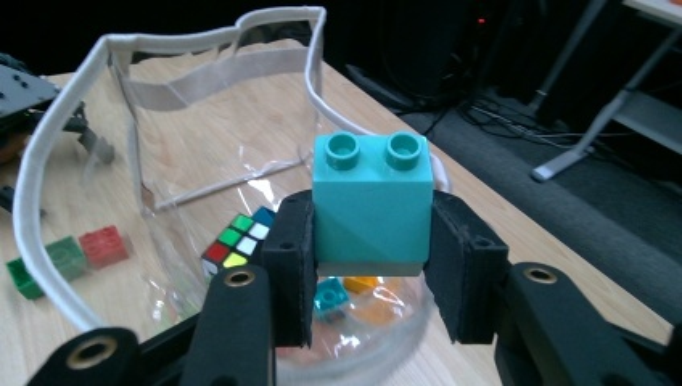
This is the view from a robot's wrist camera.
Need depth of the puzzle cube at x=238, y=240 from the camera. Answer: 30.2 cm.
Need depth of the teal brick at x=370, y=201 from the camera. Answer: 8.7 cm.
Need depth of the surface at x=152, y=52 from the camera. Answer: 22.6 cm.
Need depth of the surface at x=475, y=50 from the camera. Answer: 185.0 cm.
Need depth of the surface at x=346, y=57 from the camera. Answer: 181.1 cm.
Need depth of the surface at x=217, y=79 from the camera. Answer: 30.2 cm.
